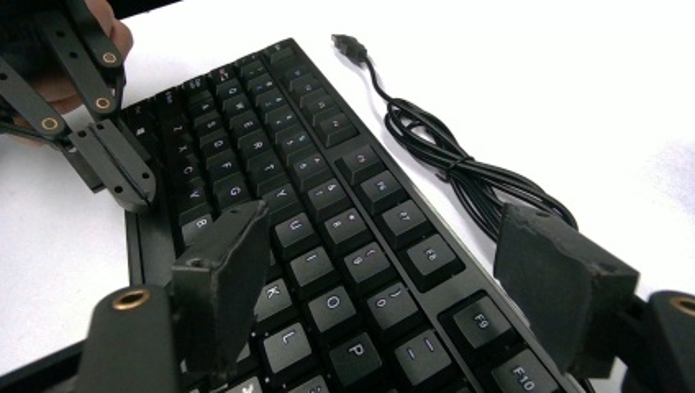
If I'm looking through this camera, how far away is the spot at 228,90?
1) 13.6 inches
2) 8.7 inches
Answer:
2
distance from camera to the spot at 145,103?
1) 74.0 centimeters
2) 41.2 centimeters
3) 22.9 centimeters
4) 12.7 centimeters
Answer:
3
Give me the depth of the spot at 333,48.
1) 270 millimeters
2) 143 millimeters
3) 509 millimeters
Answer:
1
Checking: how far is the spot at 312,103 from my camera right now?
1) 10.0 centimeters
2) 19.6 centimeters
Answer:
2
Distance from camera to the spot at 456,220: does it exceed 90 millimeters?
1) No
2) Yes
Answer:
2
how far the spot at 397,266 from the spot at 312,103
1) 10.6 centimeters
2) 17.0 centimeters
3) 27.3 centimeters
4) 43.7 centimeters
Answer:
1
